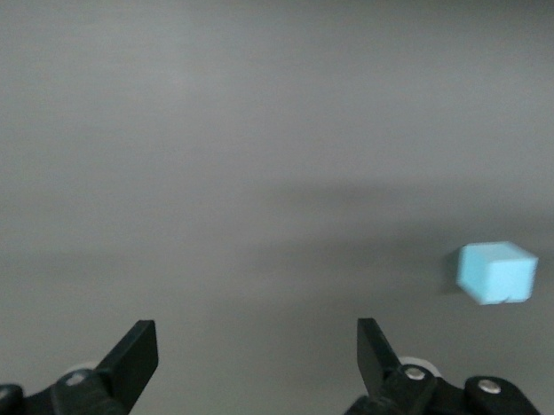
How far is the point at x=517, y=158 from where the picture was taken? Report lengths in millimeters. Answer in JSON.
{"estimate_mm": 448}
How far is the point at x=468, y=29 from where the picture was taken? Report lengths in millimeters. Answer in JSON.
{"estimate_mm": 407}
How far is the point at x=397, y=325 from where the picture was taken? Report lengths in millimeters. Answer in JSON.
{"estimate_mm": 508}
